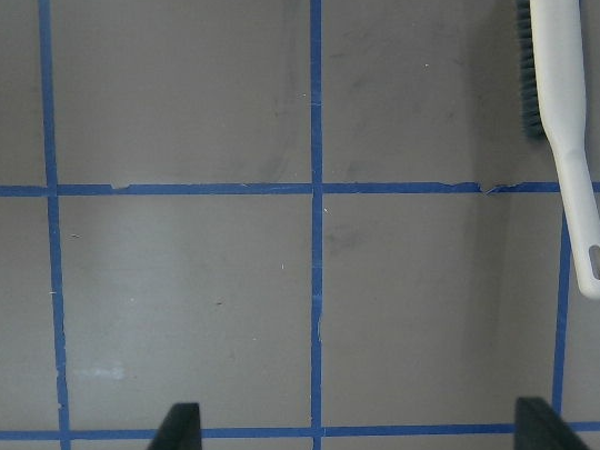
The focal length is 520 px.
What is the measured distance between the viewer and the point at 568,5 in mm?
407

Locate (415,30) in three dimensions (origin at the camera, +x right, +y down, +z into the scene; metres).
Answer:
(0.103, -0.174, 0.460)

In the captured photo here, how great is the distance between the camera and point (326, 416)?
50.3 centimetres

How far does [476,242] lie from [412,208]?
2.71 inches

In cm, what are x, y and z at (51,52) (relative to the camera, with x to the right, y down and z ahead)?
(-22.1, -15.3, 46.5)

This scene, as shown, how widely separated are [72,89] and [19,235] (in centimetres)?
14.3

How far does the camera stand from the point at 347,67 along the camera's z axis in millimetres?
464

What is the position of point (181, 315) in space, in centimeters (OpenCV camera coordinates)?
(-11.2, 8.5, 49.3)

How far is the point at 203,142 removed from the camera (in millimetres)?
473

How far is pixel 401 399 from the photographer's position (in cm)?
50.0

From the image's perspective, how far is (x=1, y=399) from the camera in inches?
19.88

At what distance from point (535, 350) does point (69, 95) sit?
1.630 feet

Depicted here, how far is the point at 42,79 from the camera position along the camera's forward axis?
0.468 metres

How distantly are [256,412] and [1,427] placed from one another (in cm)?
24.8

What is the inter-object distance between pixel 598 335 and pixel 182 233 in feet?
1.347

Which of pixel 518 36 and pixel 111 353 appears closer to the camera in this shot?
pixel 518 36

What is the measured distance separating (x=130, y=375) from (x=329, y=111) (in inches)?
12.34

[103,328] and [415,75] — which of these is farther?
[103,328]

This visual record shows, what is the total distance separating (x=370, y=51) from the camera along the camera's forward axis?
0.462 m

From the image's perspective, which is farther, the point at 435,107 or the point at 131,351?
the point at 131,351

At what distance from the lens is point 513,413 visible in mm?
501
